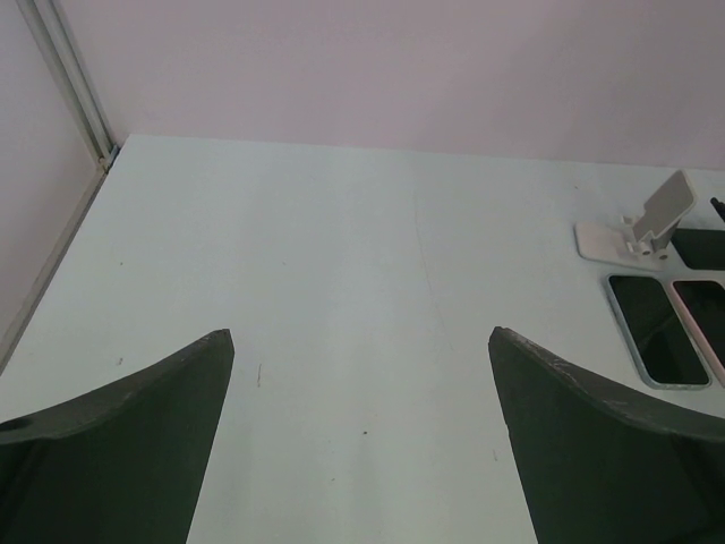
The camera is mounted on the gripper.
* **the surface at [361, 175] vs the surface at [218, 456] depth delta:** 255 millimeters
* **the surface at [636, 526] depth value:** 71 millimeters
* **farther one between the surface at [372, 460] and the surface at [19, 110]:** the surface at [19, 110]
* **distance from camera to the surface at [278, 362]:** 453 millimeters
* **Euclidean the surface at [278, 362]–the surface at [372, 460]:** 135 millimeters
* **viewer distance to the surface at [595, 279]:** 562 millimeters
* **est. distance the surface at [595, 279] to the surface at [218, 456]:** 483 millimeters
